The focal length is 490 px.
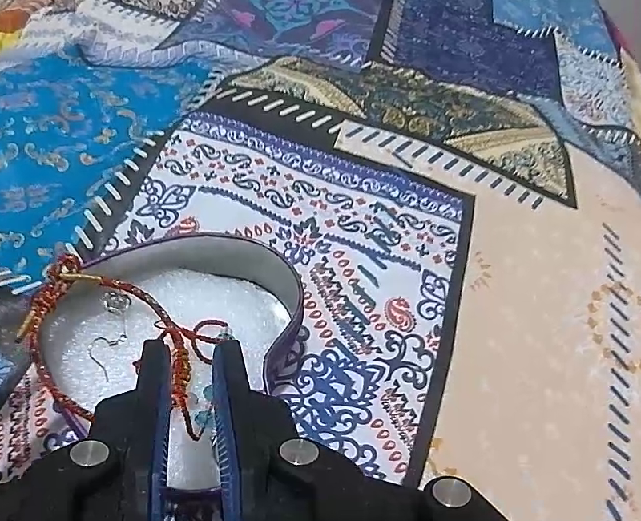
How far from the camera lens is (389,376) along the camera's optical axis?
0.666ft

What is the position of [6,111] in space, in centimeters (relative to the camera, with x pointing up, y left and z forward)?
(9.9, 20.2, 26.7)

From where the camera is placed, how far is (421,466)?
0.590ft

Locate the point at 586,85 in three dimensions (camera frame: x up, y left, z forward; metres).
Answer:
(0.185, -0.317, 0.484)

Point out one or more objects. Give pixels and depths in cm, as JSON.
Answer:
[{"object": "patchwork bedspread", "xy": [479, 187], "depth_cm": 27.7}, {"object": "silver hook earring", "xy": [110, 343], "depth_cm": 16.7}, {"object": "heart-shaped purple box", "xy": [283, 303], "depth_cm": 18.6}]

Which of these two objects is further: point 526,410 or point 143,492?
point 526,410

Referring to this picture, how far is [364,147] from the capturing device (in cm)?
28.1

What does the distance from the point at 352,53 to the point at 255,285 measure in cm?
32.1

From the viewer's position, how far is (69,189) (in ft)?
0.814

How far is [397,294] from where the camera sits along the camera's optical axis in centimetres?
22.8

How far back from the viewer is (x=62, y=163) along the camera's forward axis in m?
0.264

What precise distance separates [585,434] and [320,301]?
14.4 cm

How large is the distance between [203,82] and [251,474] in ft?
0.978

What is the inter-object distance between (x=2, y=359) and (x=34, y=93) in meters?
0.208

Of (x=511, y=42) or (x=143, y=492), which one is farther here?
(x=511, y=42)

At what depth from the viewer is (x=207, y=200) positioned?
0.237 metres

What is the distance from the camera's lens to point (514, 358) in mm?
217

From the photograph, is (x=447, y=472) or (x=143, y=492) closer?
(x=143, y=492)
